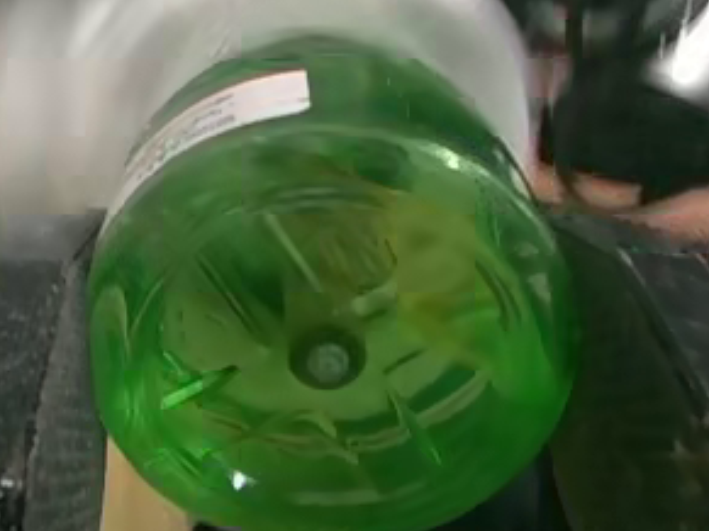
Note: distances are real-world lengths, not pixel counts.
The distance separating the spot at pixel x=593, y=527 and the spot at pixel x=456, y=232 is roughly 2.7 cm.
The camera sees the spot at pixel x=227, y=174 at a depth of 7.8 cm.
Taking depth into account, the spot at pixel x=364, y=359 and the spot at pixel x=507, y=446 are 1.5 cm apart.
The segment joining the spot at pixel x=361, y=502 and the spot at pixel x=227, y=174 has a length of 3.3 cm.
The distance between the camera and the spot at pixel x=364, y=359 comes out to 8.6 cm.
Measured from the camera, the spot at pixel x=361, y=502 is 9.0 cm away.
